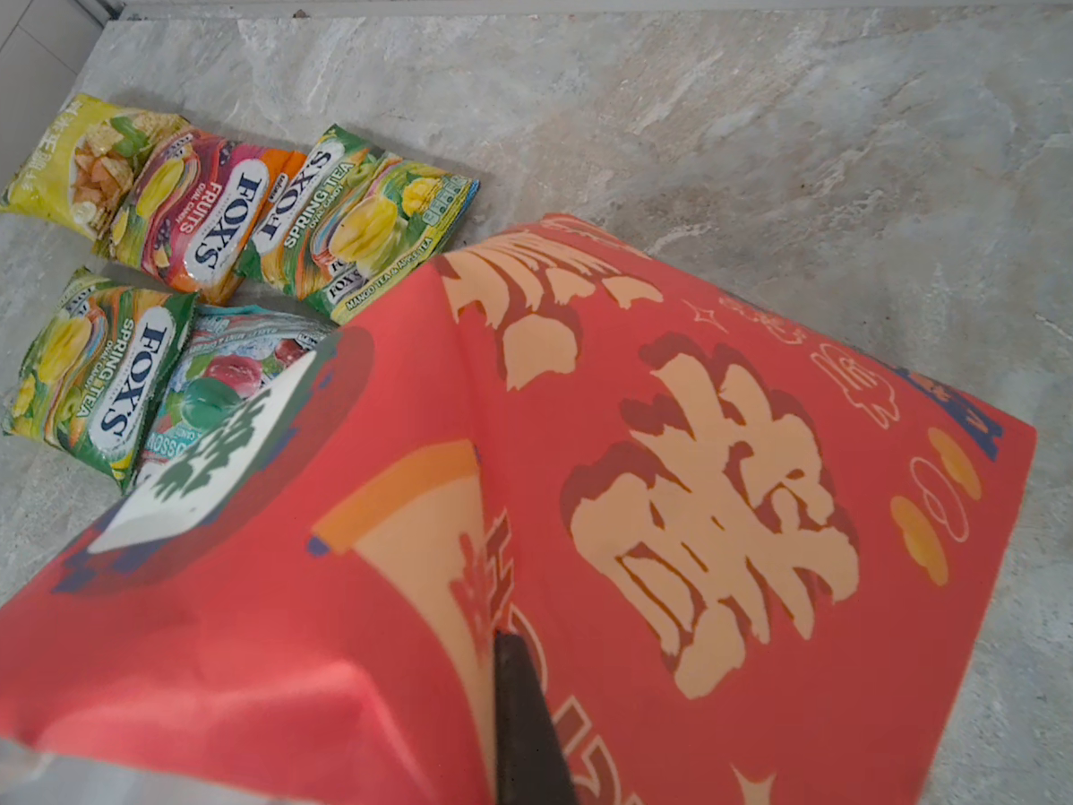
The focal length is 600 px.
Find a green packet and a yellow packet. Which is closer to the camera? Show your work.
Green packet: pixel (364, 213), depth: about 41.1 cm
Yellow packet: pixel (72, 184), depth: about 51.4 cm
Comparison: 41.1 < 51.4
Closer: green packet
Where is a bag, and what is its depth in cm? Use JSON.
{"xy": [573, 456], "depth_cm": 13.6}
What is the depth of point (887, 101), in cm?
35.8
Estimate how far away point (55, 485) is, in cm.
46.3
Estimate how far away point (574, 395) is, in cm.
14.6
